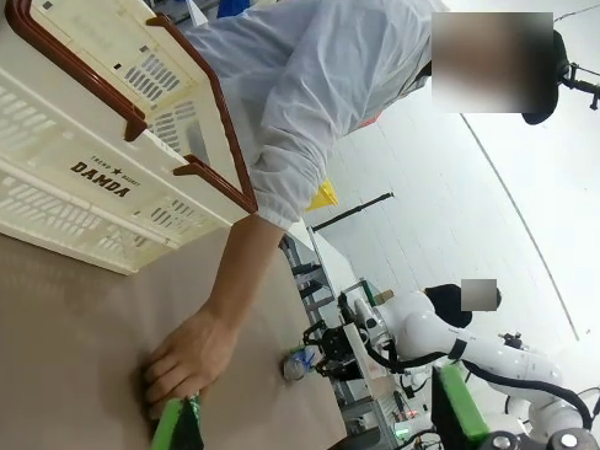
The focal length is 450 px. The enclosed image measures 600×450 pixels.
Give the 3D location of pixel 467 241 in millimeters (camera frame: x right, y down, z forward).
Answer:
(1705, 154, 4314)

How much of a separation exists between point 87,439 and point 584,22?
5546 millimetres

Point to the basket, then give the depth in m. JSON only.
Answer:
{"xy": [54, 137], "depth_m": 0.312}

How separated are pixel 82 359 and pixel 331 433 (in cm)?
79.9

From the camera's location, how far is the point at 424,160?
15.264 ft

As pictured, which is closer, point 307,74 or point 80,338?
point 80,338

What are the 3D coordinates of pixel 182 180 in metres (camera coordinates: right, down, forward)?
(-0.115, -0.045, 0.425)

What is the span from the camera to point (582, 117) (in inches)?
155.49

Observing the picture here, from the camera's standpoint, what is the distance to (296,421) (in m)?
0.885

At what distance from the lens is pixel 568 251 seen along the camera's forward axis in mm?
3846

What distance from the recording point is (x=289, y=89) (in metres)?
0.812

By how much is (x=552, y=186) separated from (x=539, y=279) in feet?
3.156

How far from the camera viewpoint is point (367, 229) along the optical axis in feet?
15.708

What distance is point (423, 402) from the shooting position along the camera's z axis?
3.252 m

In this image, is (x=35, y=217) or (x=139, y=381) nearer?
(x=35, y=217)

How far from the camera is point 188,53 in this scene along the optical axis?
0.572 metres

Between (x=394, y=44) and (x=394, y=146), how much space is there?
405.4cm

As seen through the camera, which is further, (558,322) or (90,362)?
(558,322)
